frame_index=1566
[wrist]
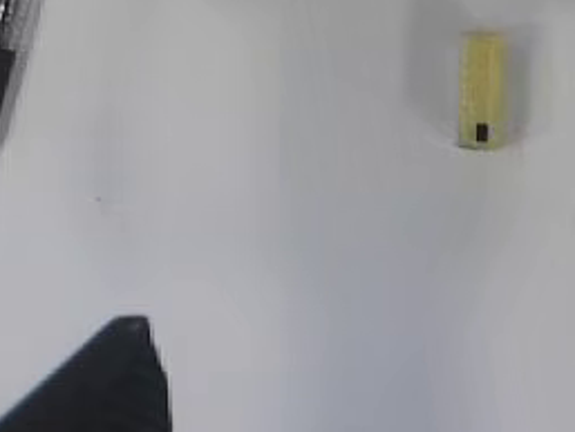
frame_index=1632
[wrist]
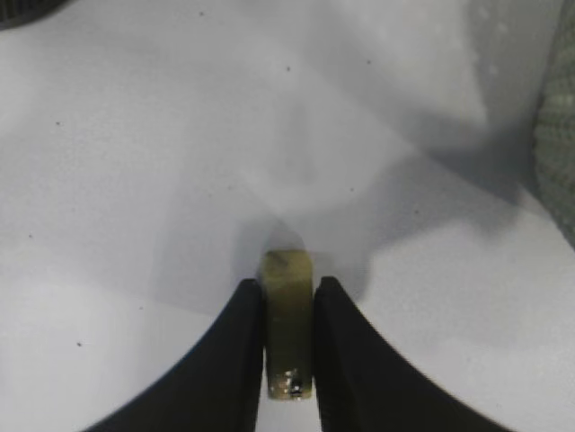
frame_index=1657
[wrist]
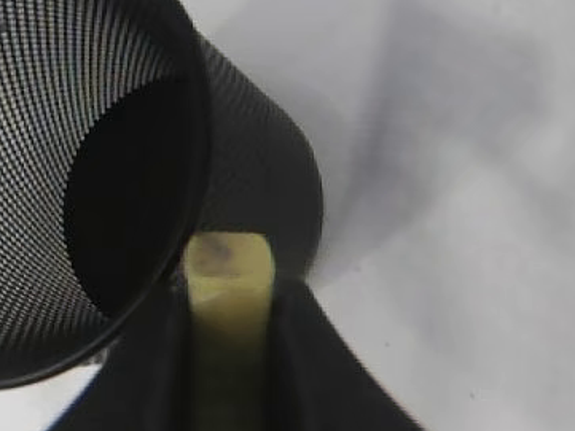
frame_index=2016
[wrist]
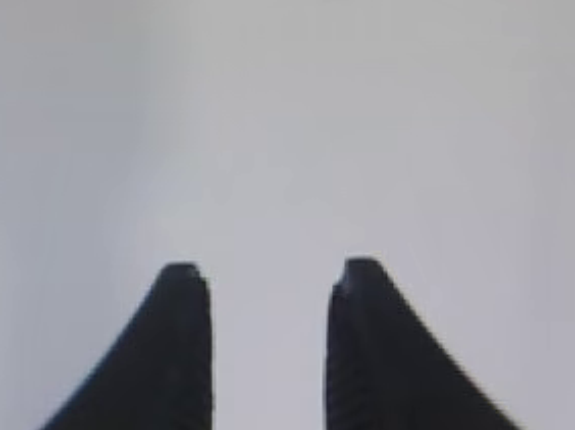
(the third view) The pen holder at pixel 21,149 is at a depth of 195mm.
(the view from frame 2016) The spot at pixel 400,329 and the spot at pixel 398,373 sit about 9mm from each other.
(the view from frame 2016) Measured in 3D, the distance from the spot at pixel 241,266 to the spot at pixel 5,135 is 93mm.
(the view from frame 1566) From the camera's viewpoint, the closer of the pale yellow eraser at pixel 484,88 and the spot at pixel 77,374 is the spot at pixel 77,374.
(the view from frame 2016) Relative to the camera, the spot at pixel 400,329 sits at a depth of 100mm.
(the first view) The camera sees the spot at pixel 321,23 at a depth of 328mm.
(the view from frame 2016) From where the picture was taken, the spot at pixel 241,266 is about 348mm away.
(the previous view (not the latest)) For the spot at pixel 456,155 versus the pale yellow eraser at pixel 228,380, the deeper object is the spot at pixel 456,155.
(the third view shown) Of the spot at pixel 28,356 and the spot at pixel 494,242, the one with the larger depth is the spot at pixel 494,242.
